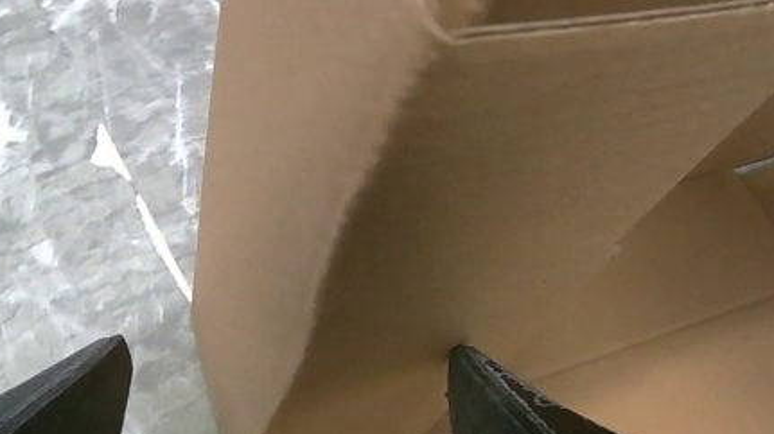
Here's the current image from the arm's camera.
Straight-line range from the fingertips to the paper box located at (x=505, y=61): 90 millimeters.
